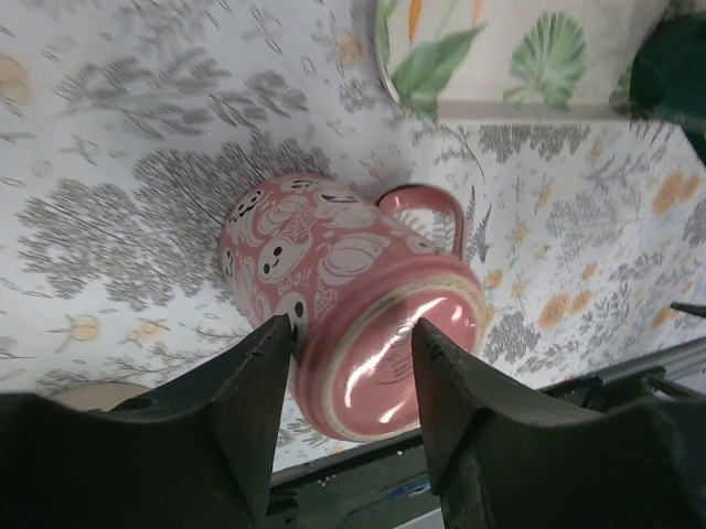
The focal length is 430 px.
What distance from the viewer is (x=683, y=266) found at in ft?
1.776

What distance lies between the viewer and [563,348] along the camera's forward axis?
479 mm

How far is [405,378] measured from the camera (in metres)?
0.153

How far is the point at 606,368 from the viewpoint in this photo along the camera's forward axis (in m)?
0.568

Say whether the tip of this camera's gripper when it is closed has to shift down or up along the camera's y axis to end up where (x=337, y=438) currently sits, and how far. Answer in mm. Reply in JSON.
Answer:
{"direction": "down", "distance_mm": 41}

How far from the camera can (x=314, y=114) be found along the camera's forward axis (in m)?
0.224

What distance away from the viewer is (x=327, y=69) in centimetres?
21.7

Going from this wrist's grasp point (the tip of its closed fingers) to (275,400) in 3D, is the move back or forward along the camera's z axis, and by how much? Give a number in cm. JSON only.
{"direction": "back", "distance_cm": 3.1}

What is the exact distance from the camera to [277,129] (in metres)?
0.218

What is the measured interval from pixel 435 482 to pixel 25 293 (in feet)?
0.648

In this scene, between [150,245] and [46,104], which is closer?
[46,104]

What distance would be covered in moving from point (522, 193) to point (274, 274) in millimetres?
236

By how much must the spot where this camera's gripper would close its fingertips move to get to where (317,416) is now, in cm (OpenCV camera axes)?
(-1.0, 3.0, -0.7)

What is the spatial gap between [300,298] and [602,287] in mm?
423

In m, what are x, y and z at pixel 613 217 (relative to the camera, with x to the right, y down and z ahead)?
(0.249, -0.049, 0.410)

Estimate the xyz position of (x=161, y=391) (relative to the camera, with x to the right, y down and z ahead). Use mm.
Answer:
(-37, 23, 81)

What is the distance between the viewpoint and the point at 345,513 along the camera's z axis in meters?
0.404

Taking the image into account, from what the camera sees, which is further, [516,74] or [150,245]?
[516,74]

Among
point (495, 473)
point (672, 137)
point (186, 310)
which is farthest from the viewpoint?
point (672, 137)

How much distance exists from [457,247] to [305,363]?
19.5 cm

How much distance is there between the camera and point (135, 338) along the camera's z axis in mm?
231

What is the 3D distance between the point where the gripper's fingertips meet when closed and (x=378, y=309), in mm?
19

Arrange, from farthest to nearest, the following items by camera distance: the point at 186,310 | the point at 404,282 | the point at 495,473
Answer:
1. the point at 186,310
2. the point at 404,282
3. the point at 495,473

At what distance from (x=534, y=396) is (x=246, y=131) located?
0.597 feet

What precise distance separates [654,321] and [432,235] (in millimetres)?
454

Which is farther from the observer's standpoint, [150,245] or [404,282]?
[150,245]

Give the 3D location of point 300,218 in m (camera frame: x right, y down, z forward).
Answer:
(-0.023, -0.021, 0.181)
